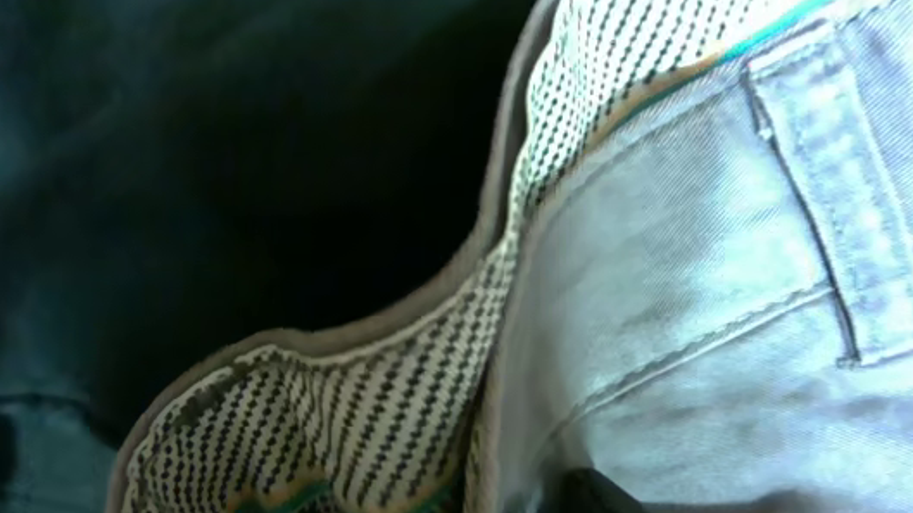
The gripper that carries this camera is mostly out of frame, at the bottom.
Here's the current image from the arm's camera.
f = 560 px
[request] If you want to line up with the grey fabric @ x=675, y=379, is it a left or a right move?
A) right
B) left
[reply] A) right
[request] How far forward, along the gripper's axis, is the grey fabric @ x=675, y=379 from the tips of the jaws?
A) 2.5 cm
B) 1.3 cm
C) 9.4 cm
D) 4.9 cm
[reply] B) 1.3 cm
